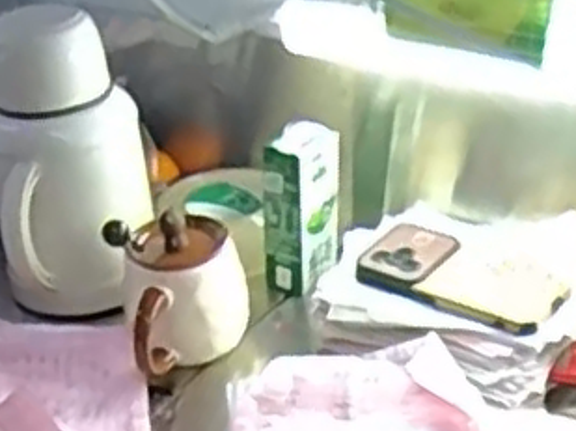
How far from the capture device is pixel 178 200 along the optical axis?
1053mm

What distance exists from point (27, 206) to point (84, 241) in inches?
2.20

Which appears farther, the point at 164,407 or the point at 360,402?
the point at 164,407

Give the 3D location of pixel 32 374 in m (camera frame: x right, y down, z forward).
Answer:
(-0.192, 0.119, 0.864)

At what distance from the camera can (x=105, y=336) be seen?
91.7 cm

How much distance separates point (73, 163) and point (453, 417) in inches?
14.40

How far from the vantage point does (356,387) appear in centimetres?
79.5

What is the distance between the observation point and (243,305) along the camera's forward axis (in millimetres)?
905

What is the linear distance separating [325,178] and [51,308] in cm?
25.6

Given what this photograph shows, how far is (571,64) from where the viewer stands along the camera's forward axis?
2.590ft

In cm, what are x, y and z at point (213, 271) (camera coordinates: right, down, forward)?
(-5.6, 4.2, 87.0)

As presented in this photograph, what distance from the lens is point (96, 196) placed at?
3.073ft

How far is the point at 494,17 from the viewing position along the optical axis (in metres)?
0.770

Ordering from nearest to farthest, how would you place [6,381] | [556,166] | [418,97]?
[6,381], [556,166], [418,97]

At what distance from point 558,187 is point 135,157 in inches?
14.07

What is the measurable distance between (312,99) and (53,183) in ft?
0.854

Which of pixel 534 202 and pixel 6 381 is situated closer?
pixel 6 381

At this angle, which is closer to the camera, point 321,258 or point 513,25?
point 513,25

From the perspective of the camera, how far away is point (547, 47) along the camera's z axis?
767mm

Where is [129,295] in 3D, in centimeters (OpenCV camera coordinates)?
(-12.4, 6.3, 90.3)

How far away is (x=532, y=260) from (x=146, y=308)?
29.5 cm

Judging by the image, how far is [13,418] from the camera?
78.3 cm

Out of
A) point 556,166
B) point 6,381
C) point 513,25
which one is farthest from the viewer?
point 556,166
